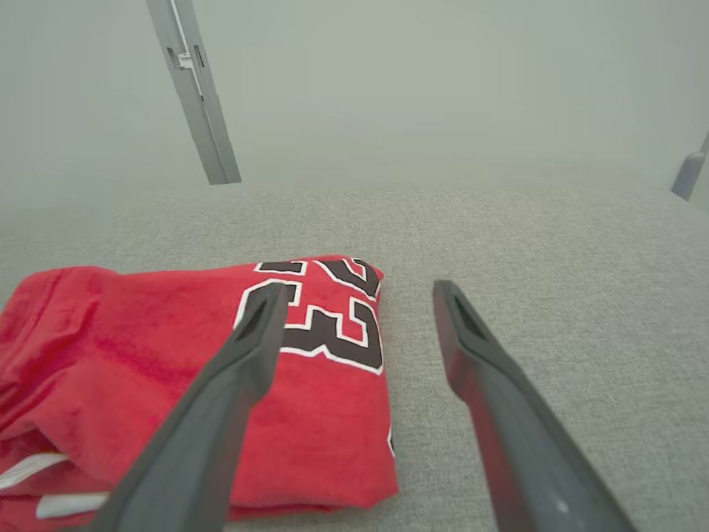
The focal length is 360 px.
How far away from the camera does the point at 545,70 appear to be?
0.645m

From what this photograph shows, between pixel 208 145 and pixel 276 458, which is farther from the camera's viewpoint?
pixel 208 145

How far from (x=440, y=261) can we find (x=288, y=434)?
7.10 inches

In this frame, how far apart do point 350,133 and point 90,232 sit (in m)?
0.492

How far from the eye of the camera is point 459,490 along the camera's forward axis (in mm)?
164

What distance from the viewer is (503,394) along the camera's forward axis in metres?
0.074

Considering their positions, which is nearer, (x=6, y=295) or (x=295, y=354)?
(x=295, y=354)

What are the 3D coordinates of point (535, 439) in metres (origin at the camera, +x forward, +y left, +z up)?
(0.065, -0.032, -0.031)

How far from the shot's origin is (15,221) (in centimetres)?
42.4

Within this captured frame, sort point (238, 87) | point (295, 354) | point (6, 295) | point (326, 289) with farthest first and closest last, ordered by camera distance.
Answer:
point (238, 87)
point (6, 295)
point (326, 289)
point (295, 354)

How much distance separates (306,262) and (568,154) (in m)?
0.714

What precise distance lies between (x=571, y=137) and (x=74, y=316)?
2.693ft

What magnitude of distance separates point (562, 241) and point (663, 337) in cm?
10.1

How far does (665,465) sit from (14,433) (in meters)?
0.280

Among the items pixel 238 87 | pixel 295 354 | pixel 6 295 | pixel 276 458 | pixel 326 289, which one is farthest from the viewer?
pixel 238 87

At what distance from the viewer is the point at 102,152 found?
2.455 ft

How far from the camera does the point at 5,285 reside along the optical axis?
307 millimetres

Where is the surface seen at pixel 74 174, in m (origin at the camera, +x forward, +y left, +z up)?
(0.779, 0.612, 0.200)

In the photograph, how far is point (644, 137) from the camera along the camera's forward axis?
0.707 metres

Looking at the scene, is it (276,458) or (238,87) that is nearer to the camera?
(276,458)

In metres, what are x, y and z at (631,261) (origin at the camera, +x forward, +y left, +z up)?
(0.272, -0.205, 0.003)

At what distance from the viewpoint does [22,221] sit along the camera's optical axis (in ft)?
1.384

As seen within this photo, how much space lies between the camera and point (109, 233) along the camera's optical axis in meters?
0.367
